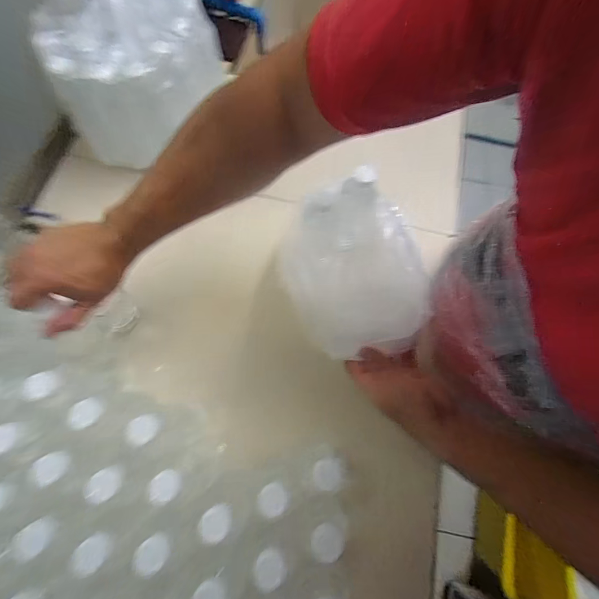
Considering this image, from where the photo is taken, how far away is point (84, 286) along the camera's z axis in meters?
0.35

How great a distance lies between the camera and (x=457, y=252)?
36.8 centimetres

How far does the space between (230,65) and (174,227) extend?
2.059 ft

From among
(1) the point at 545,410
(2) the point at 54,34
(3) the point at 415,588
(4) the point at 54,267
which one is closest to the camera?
(1) the point at 545,410

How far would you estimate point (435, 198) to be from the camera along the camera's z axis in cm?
60.6

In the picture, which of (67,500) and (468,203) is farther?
(468,203)

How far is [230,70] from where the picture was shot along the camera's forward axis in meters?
0.78

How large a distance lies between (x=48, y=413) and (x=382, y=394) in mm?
385

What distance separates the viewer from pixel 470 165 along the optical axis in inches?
22.30

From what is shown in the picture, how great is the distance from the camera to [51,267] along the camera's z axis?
0.33 meters

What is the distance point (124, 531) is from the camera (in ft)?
1.12

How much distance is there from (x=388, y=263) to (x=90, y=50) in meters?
0.54

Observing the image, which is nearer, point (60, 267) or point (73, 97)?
point (60, 267)

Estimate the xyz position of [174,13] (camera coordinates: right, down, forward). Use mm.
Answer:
(-194, -445, 519)

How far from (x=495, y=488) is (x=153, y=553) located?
336 millimetres

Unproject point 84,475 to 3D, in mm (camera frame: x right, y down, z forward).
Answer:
(-230, 189, 358)

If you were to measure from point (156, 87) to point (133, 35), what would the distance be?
0.09 meters

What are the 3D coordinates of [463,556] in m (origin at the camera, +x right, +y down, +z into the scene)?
(0.561, 0.877, 1.140)

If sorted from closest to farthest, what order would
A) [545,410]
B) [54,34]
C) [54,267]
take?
[545,410], [54,267], [54,34]

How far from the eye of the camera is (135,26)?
0.51 m

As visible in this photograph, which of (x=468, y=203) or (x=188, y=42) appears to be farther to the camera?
(x=468, y=203)

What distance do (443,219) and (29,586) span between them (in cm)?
72.6

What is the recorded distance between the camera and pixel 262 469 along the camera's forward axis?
465 millimetres
